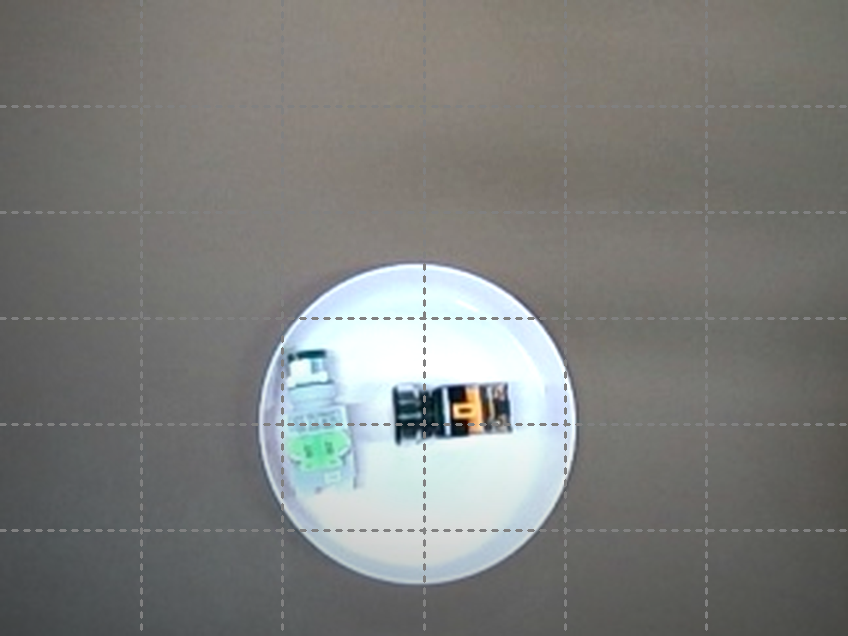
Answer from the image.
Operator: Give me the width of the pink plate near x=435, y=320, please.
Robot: 7.3 inches
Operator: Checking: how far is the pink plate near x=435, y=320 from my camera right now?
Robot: 24.1 inches
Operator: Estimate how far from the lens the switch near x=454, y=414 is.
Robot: 22.5 inches
